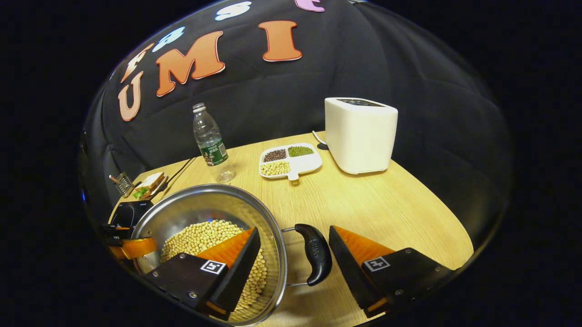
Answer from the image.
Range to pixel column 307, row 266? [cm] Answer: ~15.4 centimeters
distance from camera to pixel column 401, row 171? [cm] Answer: ~29.5 centimeters
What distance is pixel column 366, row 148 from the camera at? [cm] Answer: ~26.6 centimeters
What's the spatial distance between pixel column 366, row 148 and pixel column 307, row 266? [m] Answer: ~0.261 meters
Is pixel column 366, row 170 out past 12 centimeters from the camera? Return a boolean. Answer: True
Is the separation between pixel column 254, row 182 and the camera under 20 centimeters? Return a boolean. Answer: False
